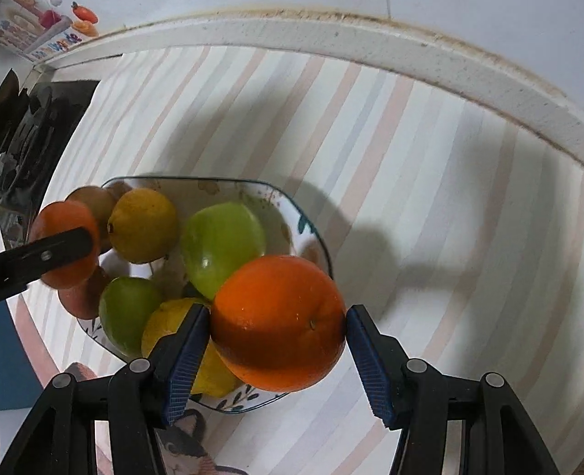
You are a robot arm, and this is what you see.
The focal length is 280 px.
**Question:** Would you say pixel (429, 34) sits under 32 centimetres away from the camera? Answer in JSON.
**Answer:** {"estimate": true}

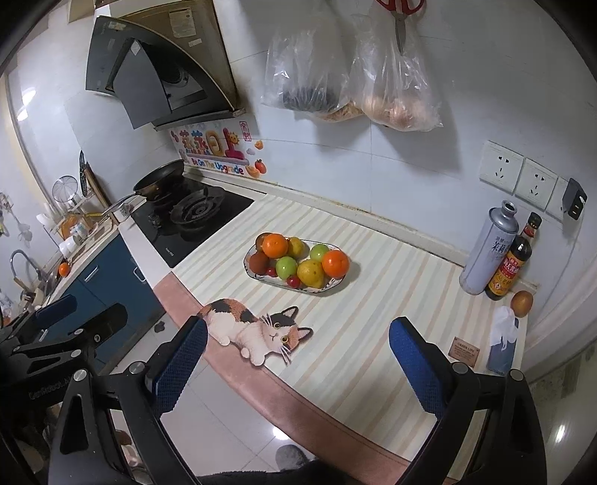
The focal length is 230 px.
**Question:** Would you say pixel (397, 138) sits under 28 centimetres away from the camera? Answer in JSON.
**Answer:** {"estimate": false}

